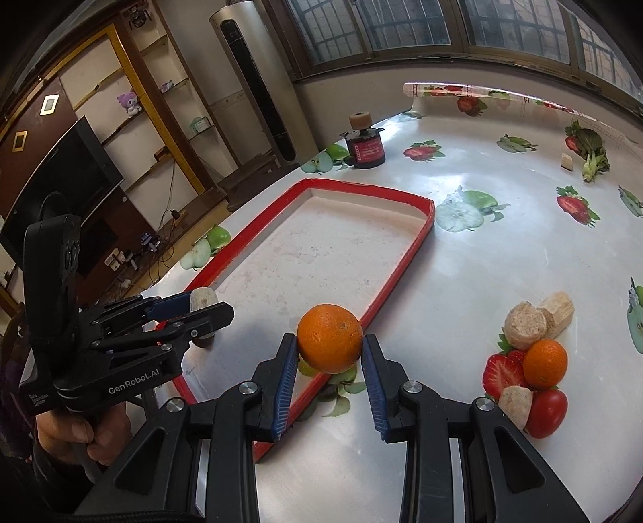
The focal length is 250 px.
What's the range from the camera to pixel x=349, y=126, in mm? 1675 millimeters, roughly.
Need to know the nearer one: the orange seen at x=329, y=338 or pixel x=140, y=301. That would be the orange seen at x=329, y=338.
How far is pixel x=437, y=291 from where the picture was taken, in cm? It's 20.3 centimeters away.
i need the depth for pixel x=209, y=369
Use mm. Close to 222 millimeters.
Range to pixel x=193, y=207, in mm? Pixel x=193, y=207 sits about 1737 millimeters away.
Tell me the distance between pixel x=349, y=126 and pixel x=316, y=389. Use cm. Roughly 196.9 centimeters.
